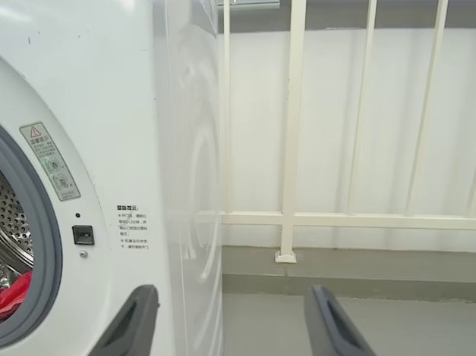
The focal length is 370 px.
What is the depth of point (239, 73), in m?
1.070
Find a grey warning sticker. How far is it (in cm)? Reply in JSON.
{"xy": [35, 132], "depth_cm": 36.3}
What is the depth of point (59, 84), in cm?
32.8
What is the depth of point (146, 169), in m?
0.344
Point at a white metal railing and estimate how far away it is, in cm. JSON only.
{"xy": [450, 223], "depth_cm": 113.5}
